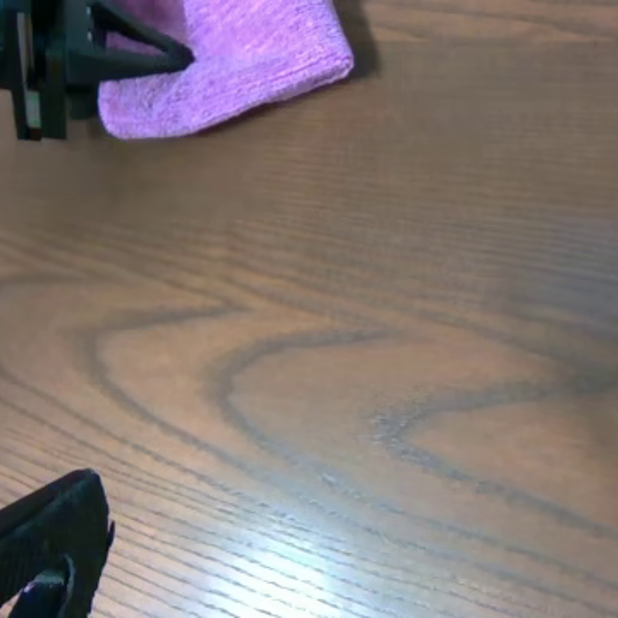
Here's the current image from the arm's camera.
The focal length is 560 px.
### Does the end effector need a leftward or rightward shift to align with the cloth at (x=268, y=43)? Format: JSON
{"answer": "left"}

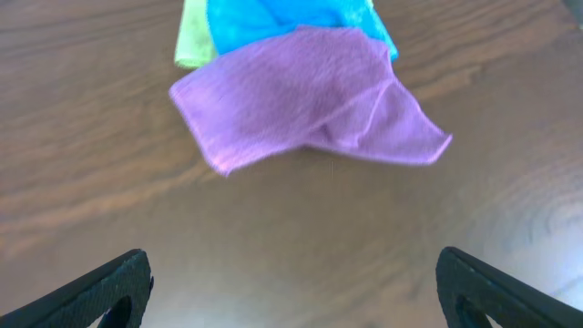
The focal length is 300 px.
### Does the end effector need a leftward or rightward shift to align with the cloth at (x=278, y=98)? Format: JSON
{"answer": "left"}

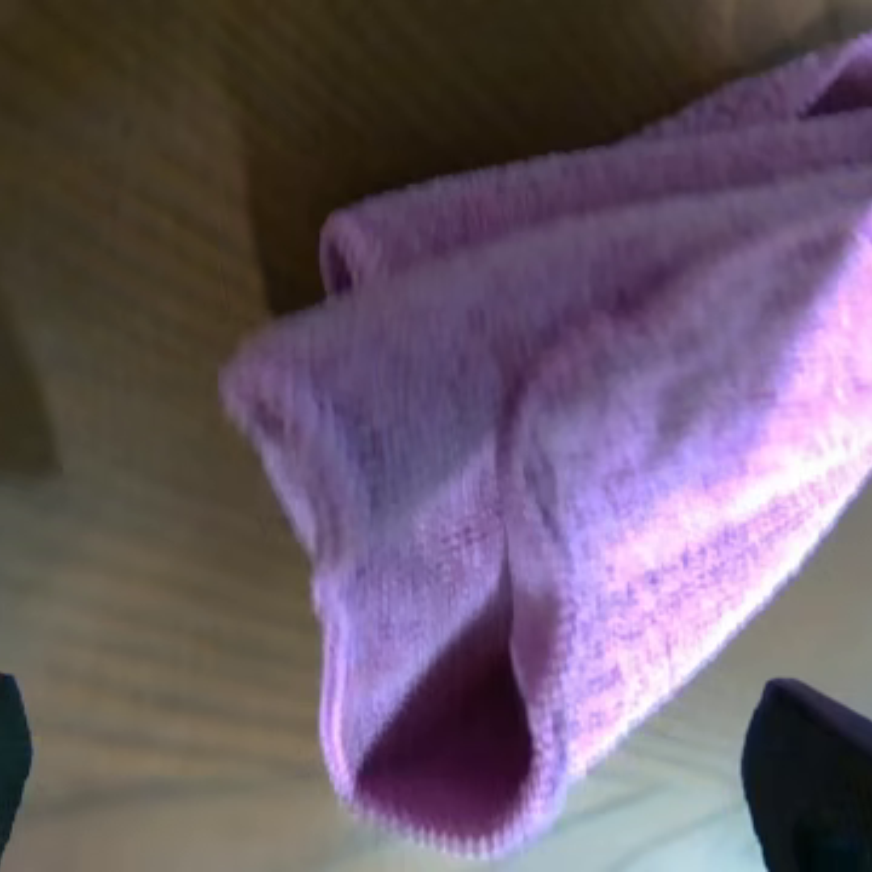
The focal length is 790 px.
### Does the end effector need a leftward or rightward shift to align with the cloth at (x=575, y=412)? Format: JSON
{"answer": "right"}

